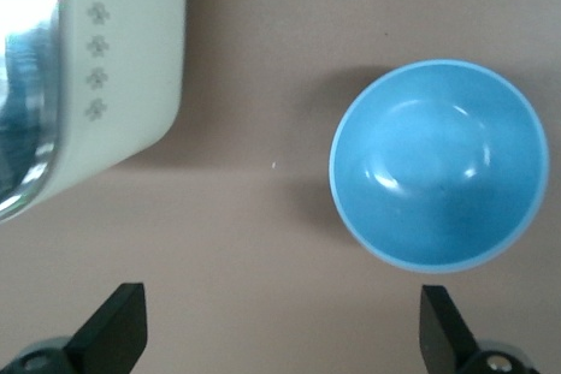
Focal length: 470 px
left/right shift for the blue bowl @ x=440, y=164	Right by 3.9 inches
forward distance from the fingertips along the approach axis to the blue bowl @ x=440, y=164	6.5 inches
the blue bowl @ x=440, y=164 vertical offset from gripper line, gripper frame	Up by 1.1 inches
